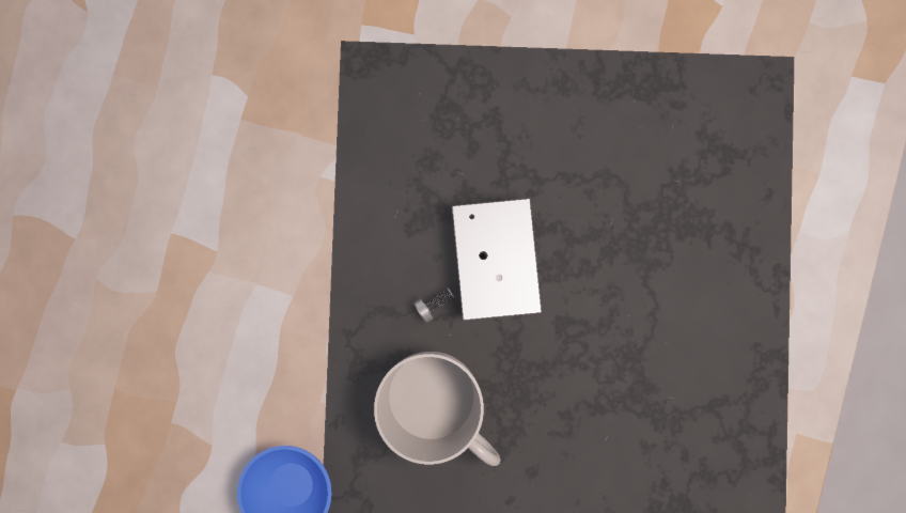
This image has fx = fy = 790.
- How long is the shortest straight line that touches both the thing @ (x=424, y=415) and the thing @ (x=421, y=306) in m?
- 0.027 m
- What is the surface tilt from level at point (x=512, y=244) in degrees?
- 0 degrees
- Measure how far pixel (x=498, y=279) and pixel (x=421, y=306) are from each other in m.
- 0.075 m
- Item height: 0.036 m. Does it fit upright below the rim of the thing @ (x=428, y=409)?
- yes
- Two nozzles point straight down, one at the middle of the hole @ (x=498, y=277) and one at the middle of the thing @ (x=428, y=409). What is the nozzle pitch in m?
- 0.126 m
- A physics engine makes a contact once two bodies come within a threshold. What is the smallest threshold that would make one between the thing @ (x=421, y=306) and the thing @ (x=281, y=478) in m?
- 0.156 m
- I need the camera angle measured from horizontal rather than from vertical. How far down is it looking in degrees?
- 88 degrees
